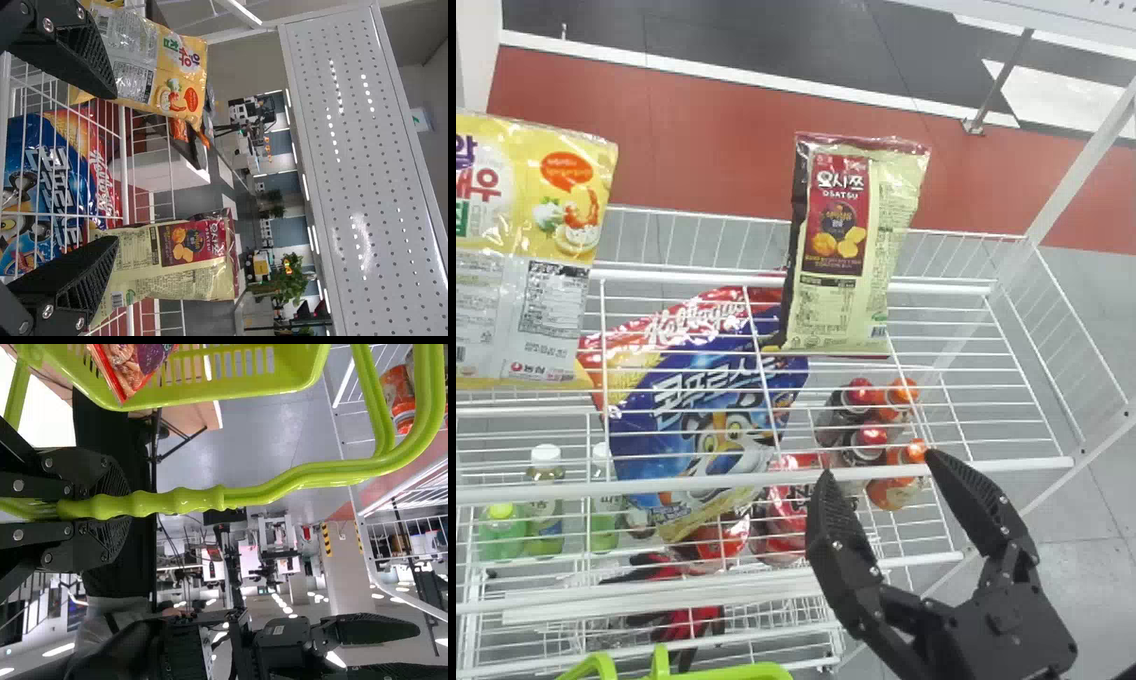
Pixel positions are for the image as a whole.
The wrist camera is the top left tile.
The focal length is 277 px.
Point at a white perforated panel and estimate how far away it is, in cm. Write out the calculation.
Position in the image: (364, 168)
Edge pixels: (309, 187), (425, 165)
Size in pixels = sqrt((425 - 309)**2 + (187 - 165)**2) = 118 px
Physical size ~ 18.5 cm
Depth = focal length * physical size / size in pixels = 277 * 18.5 / 118 = 43.4 cm
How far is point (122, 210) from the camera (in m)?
0.532
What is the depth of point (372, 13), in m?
0.495
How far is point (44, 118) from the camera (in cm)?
41.6
